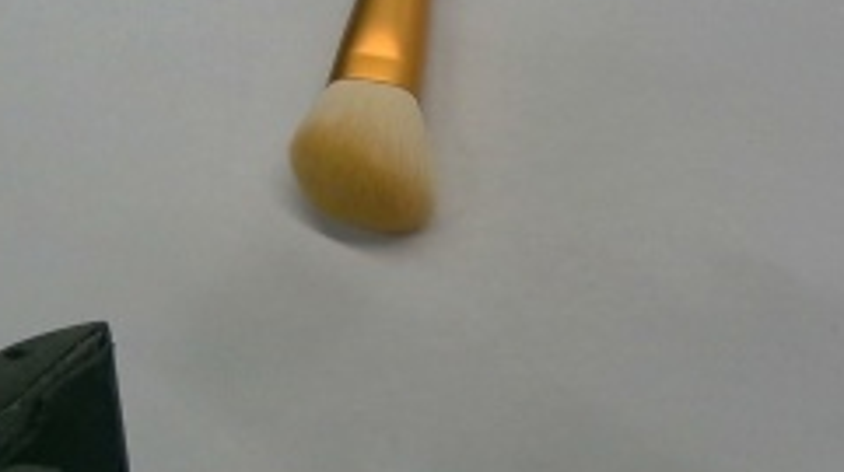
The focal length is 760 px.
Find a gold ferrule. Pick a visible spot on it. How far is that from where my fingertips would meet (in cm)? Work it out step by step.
Where the fingertips would meet: pixel (482, 372), depth ~ 11.2 cm
Gold ferrule: pixel (383, 43), depth ~ 17.9 cm
Ahead = object depth - fingertip depth = 17.9 - 11.2 = 6.7 cm
Right of the fingertips ~ -1.8 cm
Down from the fingertips ~ -7.3 cm
Straight-line distance = sqrt(ahead**2 + right**2 + down**2) = sqrt(6.7**2 + (-1.8)**2 + (-7.3)**2) = 10.1 cm
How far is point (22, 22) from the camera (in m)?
0.219
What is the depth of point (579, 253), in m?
0.170
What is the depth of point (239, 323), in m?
0.173
